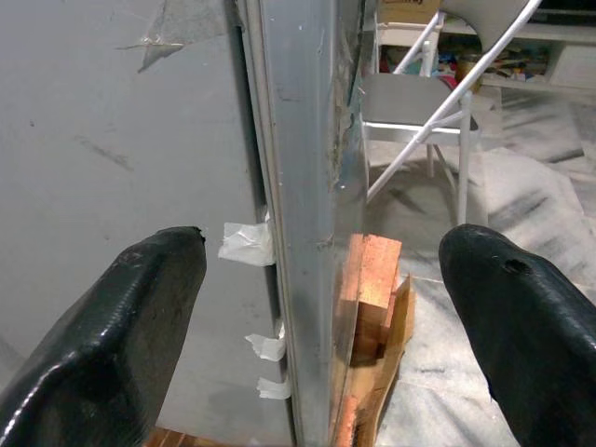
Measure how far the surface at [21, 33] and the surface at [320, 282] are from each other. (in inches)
8.1

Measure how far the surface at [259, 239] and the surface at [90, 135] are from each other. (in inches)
4.4

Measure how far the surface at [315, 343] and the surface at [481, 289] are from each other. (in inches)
9.6

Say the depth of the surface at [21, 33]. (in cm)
17.8

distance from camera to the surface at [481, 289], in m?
0.080

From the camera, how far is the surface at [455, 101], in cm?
82.5

